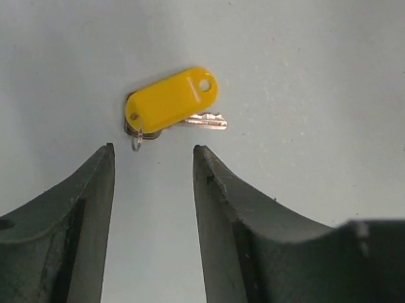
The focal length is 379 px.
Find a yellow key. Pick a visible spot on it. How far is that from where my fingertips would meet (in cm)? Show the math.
Where the fingertips would meet: pixel (151, 155), depth ~ 14.9 cm
Yellow key: pixel (172, 102), depth ~ 18.3 cm
Forward = object depth - fingertip depth = 18.3 - 14.9 = 3.4 cm
Right of the fingertips ~ 0.9 cm
Down from the fingertips ~ -2.2 cm
Total distance = sqrt(forward**2 + right**2 + down**2) = sqrt(3.4**2 + 0.9**2 + (-2.2)**2) = 4.1 cm
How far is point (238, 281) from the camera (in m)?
0.070
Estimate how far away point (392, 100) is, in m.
0.197
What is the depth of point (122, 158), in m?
0.189
